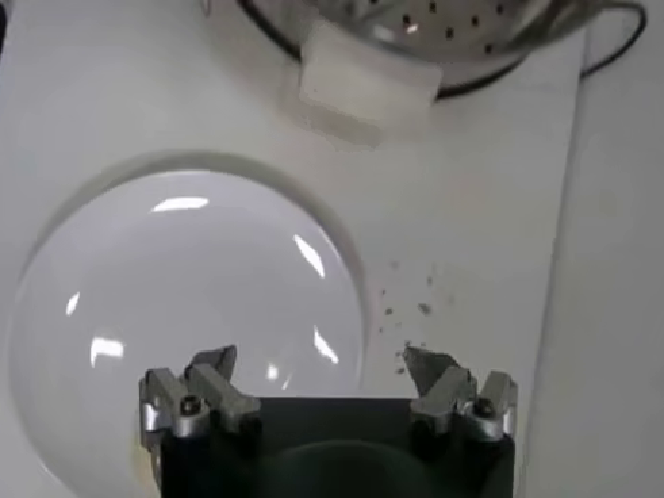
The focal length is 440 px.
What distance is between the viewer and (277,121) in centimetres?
43.9

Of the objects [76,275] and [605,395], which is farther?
[605,395]

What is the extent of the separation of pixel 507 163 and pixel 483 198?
5.0 cm

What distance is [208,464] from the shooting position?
0.127 m

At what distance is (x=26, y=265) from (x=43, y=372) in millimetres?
95

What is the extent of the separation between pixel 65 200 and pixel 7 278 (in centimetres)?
8.4

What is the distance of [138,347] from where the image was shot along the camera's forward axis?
396 millimetres

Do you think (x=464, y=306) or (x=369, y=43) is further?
(x=464, y=306)

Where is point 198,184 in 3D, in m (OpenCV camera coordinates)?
(-0.121, -0.058, 0.393)

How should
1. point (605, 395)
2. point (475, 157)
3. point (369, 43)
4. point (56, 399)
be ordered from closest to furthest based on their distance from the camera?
point (369, 43) < point (56, 399) < point (605, 395) < point (475, 157)

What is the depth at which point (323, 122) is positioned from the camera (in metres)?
0.452

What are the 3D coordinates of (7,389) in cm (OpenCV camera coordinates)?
(-27.0, 11.6, 34.7)

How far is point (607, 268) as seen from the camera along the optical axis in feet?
1.525

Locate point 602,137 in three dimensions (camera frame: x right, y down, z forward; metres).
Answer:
(0.317, -0.131, 0.541)

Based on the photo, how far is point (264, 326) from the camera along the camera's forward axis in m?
0.429

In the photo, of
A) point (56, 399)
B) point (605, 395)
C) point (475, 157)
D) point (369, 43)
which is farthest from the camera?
point (475, 157)

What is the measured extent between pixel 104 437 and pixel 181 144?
0.279 metres

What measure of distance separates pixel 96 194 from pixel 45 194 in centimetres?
4.3

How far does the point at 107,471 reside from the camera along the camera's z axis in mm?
378

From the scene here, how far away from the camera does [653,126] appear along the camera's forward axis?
0.553 m

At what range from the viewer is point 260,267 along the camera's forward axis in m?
0.426

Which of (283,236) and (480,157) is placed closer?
(283,236)

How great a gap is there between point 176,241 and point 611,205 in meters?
0.465
